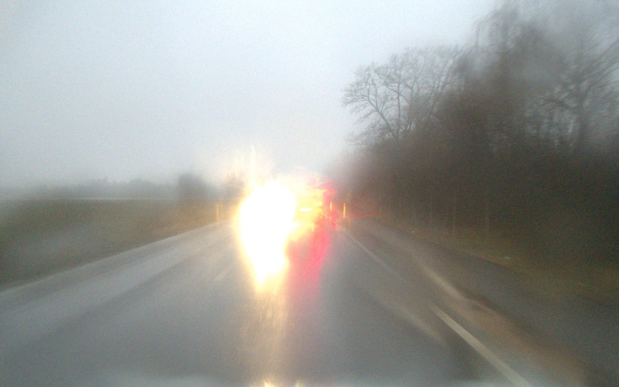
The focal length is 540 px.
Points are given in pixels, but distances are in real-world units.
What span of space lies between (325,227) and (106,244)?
9746 mm

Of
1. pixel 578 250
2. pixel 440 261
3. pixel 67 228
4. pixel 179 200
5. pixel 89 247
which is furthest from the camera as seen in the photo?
pixel 179 200

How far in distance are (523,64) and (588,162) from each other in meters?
5.61

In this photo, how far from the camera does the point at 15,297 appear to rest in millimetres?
8997

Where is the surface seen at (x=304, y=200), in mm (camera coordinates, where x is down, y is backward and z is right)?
(277, -23853, -236)

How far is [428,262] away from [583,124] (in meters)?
8.92

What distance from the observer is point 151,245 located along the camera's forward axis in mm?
17813

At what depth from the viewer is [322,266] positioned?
77.7 ft

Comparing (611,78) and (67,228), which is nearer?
(611,78)

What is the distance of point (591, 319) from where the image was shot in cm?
787

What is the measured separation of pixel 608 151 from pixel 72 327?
44.3 feet

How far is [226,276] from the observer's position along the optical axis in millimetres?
10283

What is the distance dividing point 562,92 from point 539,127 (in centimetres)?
373

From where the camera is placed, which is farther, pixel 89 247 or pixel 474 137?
pixel 474 137

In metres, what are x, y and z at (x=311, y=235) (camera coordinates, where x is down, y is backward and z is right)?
(1.75, -23.82, 0.08)

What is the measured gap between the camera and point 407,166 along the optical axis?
117ft

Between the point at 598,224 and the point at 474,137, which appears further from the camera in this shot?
the point at 474,137

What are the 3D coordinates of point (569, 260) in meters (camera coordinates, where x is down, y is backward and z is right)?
(1.69, -14.15, 6.86)

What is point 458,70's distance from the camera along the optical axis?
83.3ft

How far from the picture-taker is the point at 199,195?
46.6 metres

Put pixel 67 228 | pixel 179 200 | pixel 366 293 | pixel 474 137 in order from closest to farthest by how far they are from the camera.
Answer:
pixel 366 293 → pixel 474 137 → pixel 67 228 → pixel 179 200

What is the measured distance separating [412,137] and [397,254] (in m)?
12.5

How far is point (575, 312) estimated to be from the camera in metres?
8.09
